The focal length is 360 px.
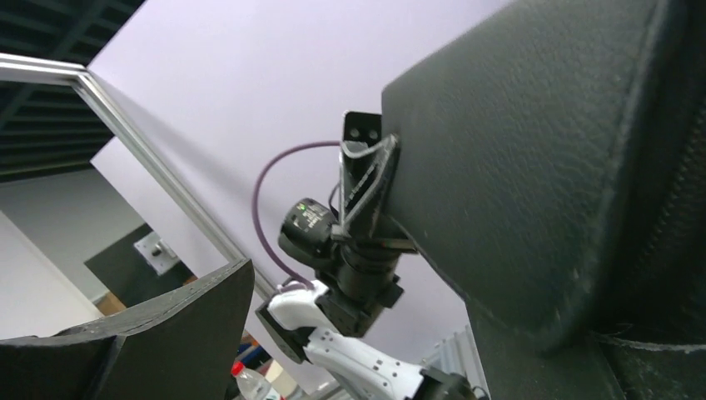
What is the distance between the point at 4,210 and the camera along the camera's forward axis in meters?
2.687

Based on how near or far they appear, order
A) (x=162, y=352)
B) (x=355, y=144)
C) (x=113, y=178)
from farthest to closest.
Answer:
(x=113, y=178), (x=355, y=144), (x=162, y=352)

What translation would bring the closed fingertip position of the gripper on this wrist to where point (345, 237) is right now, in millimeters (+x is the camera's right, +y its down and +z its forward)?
(-9, -2, 115)

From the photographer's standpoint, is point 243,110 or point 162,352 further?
point 243,110

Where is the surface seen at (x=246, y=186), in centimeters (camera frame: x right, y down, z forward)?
(-23.5, -3.9, 75.3)

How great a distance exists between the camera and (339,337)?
1.838 feet

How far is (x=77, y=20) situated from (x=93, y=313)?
2.001m

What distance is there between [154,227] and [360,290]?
882 millimetres

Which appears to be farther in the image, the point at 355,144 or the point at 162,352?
the point at 355,144

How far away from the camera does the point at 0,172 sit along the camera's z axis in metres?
2.747

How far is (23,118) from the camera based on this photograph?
249.8cm

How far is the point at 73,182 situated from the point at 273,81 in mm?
3564

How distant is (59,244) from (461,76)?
3628 millimetres

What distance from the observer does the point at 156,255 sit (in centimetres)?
110.5

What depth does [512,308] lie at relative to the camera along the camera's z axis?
0.317ft

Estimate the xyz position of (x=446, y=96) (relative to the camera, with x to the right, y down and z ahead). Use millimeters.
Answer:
(33, -42, 138)

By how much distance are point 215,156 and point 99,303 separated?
276.1 cm

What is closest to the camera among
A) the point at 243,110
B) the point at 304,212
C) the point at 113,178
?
the point at 304,212

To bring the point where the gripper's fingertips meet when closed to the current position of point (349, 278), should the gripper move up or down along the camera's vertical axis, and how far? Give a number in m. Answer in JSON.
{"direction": "down", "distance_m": 0.044}

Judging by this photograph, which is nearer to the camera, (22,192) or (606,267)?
(606,267)

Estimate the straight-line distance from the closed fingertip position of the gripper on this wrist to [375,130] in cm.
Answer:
22.2

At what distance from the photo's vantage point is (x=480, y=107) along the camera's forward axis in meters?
0.109

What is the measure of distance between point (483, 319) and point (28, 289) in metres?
3.313

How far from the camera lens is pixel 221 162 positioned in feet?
2.452

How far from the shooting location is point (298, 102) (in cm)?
69.1

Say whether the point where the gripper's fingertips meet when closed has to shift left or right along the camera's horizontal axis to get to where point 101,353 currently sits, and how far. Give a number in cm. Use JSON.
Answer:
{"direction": "left", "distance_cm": 4.2}

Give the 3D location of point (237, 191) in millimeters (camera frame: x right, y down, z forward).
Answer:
(-257, -29, 759)
